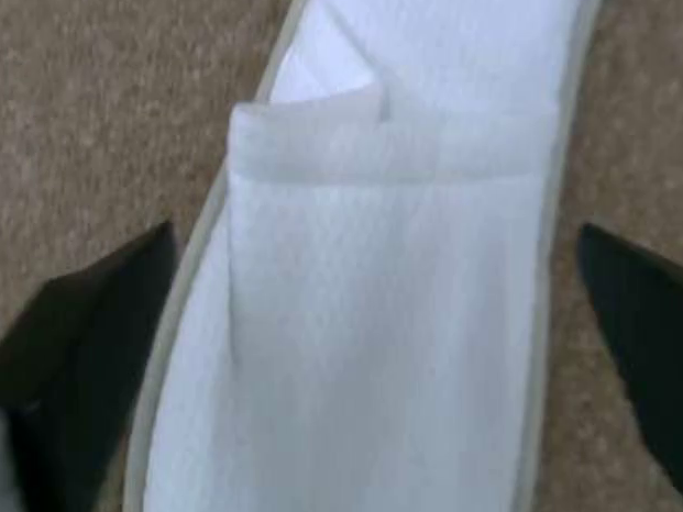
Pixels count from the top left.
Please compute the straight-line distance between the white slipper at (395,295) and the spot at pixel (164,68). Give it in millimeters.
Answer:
99 mm
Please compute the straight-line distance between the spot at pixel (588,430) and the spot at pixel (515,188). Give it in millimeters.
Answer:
60 mm
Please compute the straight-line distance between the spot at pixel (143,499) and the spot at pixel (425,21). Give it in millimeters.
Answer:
133 mm
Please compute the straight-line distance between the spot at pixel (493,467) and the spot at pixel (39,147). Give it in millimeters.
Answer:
162 mm
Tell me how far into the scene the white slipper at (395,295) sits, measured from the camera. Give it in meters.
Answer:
0.144 m
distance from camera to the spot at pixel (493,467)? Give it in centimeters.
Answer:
14.9 cm
